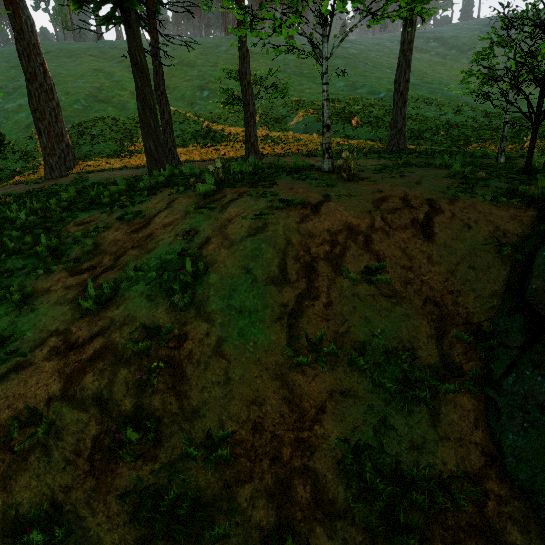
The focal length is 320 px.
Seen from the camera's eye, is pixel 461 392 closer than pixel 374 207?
Yes

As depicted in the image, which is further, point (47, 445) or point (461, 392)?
point (461, 392)

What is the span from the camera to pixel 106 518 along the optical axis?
4193 mm

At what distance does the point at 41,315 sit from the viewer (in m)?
5.96

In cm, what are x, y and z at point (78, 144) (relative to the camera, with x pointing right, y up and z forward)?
(-1631, 1079, 2605)

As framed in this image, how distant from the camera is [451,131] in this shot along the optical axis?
81.7ft

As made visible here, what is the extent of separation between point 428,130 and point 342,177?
67.0ft

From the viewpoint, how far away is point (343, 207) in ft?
21.8

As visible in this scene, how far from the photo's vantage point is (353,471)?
462 cm

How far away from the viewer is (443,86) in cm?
4101

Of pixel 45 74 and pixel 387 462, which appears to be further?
pixel 45 74

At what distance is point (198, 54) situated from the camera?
5295 centimetres

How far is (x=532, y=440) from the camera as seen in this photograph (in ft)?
14.4

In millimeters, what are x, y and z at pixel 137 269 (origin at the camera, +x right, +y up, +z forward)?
(-2699, 69, 6313)

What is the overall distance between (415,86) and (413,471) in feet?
141

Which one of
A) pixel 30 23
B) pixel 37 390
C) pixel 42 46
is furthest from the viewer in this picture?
pixel 42 46

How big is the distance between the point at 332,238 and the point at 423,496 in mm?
4068

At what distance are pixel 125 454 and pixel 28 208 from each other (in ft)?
34.4

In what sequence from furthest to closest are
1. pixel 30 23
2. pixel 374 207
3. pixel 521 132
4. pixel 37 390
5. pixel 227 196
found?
1. pixel 521 132
2. pixel 30 23
3. pixel 227 196
4. pixel 374 207
5. pixel 37 390

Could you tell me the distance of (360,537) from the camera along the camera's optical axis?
4273mm

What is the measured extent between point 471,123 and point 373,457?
31313 mm

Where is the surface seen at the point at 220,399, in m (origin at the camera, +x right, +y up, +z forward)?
(-0.79, -1.91, 4.89)

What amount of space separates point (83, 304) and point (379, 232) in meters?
5.58
